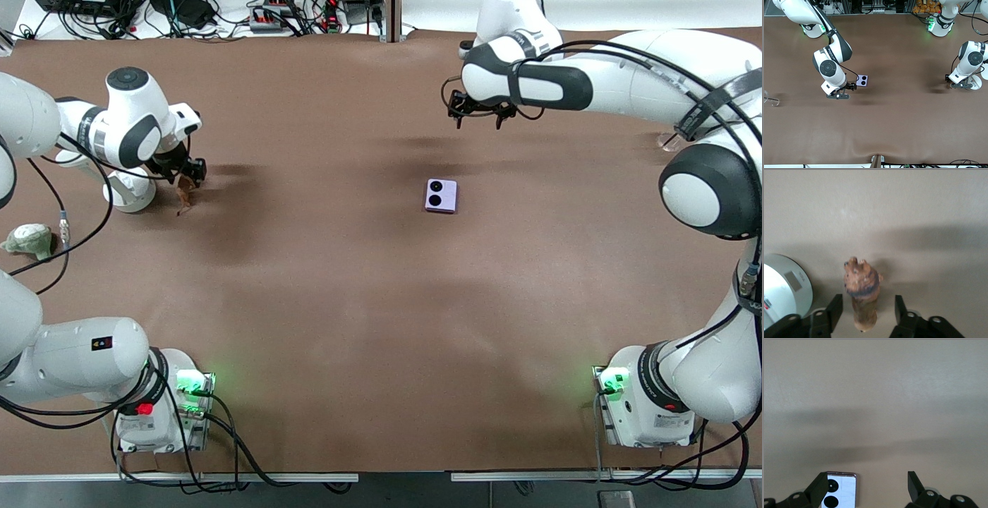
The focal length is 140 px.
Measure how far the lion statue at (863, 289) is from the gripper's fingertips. 5.3 centimeters.
